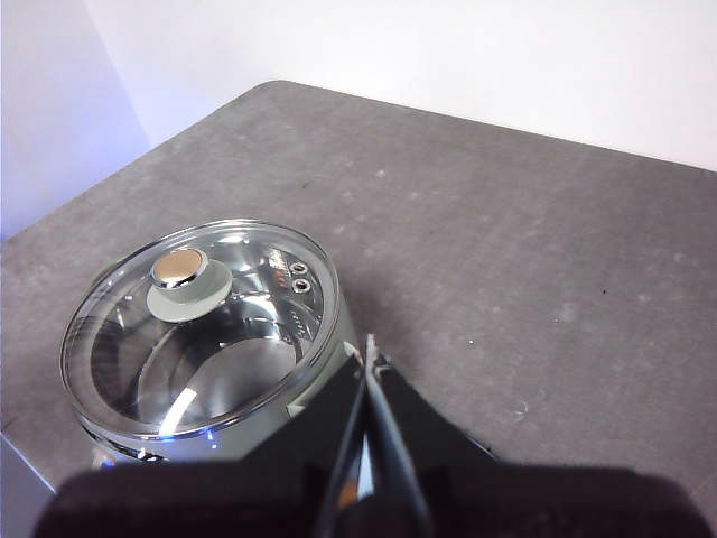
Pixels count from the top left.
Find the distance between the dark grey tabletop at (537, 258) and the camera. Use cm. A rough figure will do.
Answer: ~62 cm
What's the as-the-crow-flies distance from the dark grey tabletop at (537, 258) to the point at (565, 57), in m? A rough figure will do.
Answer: ~0.32 m
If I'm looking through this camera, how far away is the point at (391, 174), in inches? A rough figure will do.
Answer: ~31 in
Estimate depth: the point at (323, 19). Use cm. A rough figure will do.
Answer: ~93 cm
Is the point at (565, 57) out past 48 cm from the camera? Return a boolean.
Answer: True
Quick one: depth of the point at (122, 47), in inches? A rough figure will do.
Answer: ~54 in
